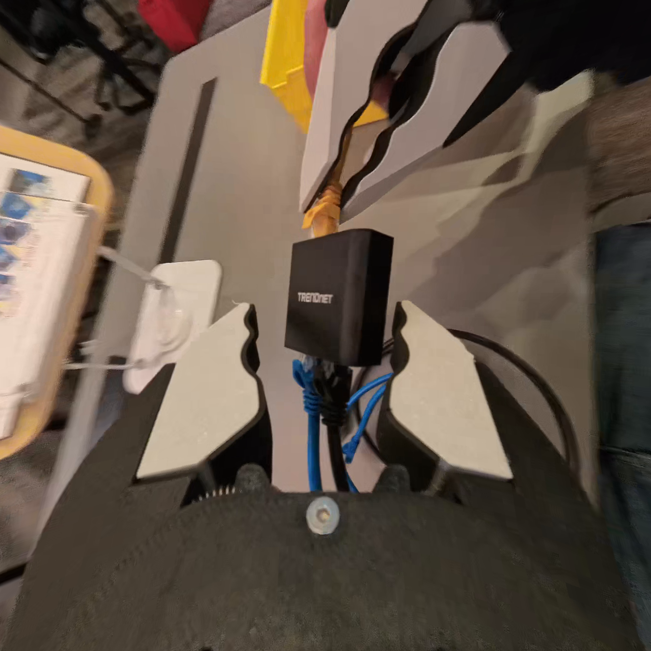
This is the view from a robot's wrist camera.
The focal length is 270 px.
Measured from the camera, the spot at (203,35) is 195.5 cm away.
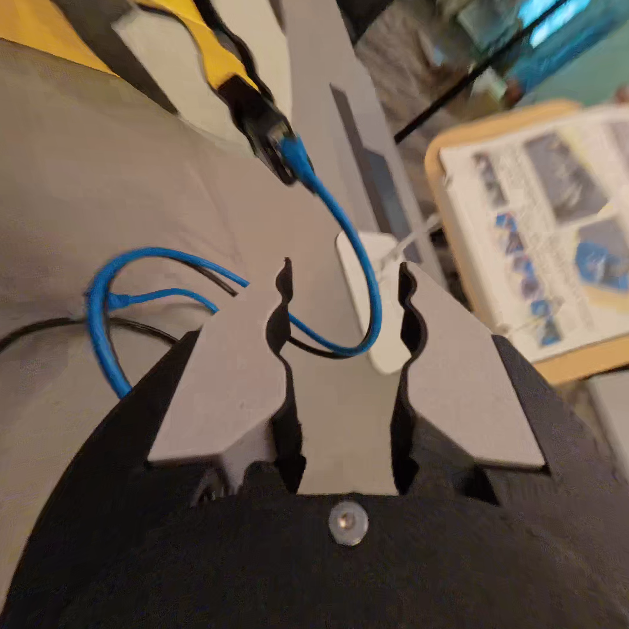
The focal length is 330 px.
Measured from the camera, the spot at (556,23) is 400.4 cm away.
